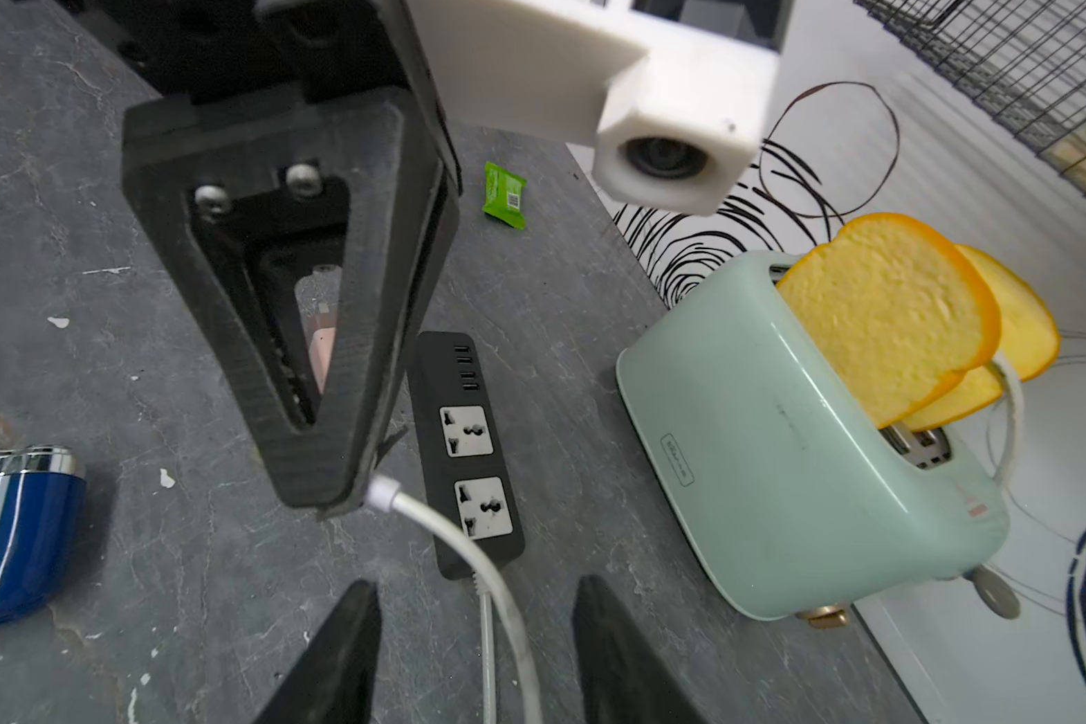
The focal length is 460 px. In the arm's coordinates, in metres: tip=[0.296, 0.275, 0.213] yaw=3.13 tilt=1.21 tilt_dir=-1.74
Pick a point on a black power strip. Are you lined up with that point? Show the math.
Black power strip: pixel (470, 493)
Spot straight below the gripper: (327, 694)
Gap right in the picture ≈ 0.063 m
Gap up in the picture ≈ 0.099 m
Picture right, in the arm's axes = (cos(yaw), sin(yaw)) = (cos(3.13), sin(3.13)) = (-1.000, 0.012)
Picture up, in the arm's axes = (-sin(yaw), cos(yaw)) = (-0.012, -1.000)
Move = gap right * picture right + gap up * picture up = 0.063 * (-1.000, 0.012) + 0.099 * (-0.012, -1.000) = (-0.064, -0.098) m
New position = tip + move = (0.296, 0.275) + (-0.064, -0.098) = (0.232, 0.177) m
Distance to move = sqrt((-0.064)^2 + (-0.098)^2) = 0.117 m
Lined up (within 0.02 m)? 0.117 >= 0.02, so no
